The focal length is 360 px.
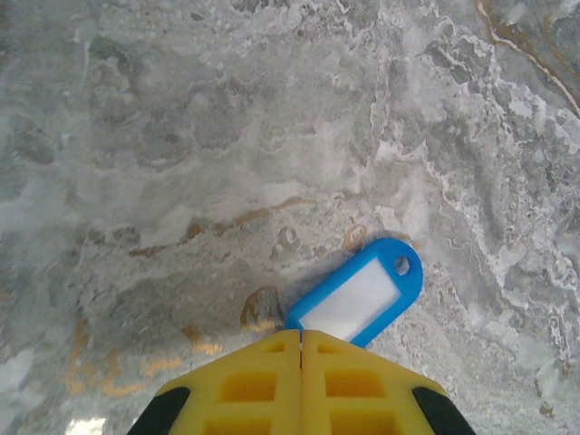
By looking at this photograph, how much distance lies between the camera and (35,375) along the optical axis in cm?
8.6

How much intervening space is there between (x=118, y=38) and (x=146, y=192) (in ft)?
0.12

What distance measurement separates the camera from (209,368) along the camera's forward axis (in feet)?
0.23

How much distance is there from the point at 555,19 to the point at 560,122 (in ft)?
0.11

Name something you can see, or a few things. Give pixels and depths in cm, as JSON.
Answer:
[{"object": "white insert", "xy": [361, 292], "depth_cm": 10.7}]

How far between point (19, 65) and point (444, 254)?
12.5 cm

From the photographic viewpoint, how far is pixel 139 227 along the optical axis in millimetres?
87

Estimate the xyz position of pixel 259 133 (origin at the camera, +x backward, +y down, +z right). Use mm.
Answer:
(-92, -22, -9)

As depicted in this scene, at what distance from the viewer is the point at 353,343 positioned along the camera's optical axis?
10.8 centimetres

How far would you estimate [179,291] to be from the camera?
9.3cm

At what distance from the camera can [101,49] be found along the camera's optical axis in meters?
0.08

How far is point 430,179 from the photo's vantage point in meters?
0.11

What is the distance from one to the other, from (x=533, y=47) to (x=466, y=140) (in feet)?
0.13

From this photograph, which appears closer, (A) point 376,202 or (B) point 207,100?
(B) point 207,100

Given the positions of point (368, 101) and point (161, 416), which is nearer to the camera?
point (161, 416)

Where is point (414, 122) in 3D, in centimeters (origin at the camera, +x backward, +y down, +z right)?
(-10.6, -2.8, 3.6)

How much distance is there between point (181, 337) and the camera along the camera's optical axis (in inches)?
3.75
